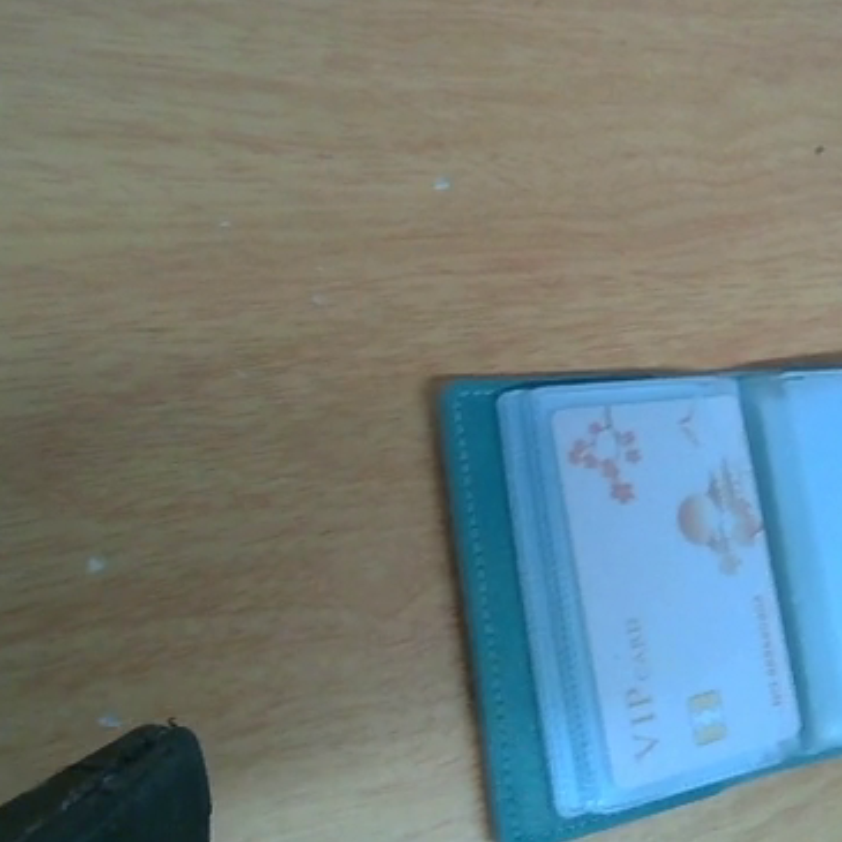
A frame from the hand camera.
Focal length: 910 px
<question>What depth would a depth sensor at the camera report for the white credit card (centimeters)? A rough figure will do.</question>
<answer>21 cm</answer>
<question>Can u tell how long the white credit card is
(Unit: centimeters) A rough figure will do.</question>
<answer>9 cm</answer>
